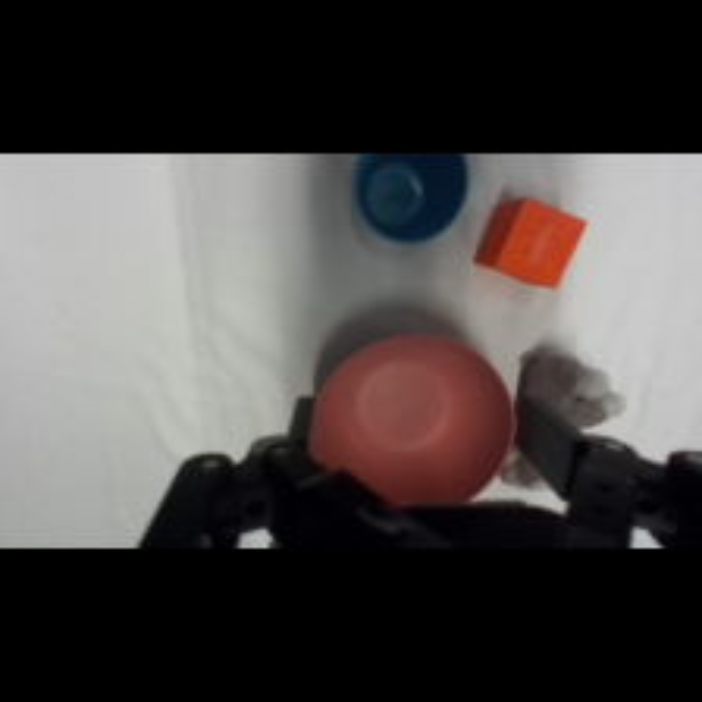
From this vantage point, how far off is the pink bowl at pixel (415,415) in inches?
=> 15.3 inches.
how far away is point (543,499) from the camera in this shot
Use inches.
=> 16.6 inches.
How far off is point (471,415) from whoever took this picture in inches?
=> 14.5 inches.
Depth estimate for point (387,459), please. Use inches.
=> 15.4 inches.
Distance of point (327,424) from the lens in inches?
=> 13.8 inches.
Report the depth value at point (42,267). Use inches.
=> 13.7 inches.
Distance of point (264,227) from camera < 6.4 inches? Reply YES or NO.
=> NO.
